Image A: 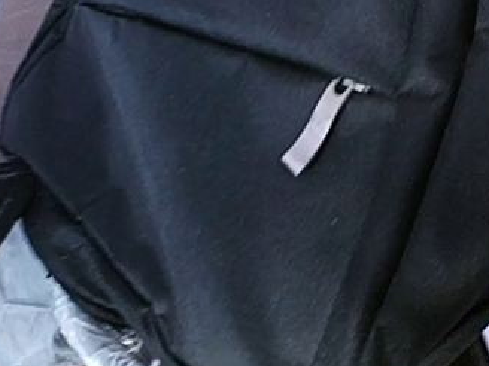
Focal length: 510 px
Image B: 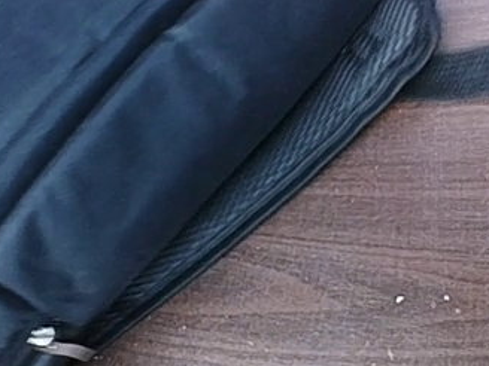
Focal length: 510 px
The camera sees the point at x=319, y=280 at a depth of 24.1 centimeters.
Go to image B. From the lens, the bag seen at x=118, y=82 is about 19.9 centimeters away.
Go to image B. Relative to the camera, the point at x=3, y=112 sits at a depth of 20.0 centimeters.
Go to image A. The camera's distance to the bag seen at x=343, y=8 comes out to 12.9 centimeters.
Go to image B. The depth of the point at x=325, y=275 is 24.1 centimeters.
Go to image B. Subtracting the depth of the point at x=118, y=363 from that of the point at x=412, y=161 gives -4.4 centimeters.
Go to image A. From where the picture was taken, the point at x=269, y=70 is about 15.0 centimeters away.
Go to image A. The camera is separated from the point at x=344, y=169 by 13.5 centimeters.
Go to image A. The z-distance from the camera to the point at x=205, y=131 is 16.7 centimeters.
